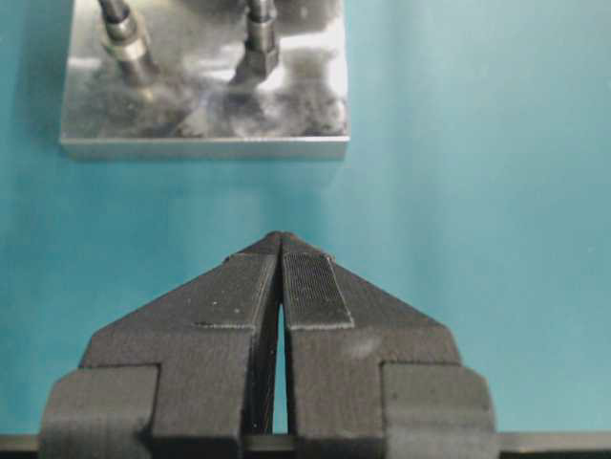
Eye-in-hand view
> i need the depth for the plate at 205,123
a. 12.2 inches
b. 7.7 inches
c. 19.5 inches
a
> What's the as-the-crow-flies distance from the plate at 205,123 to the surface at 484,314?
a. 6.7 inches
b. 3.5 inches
a
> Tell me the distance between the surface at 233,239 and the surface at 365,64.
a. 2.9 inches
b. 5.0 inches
b
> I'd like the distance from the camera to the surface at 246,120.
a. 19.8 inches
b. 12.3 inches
b
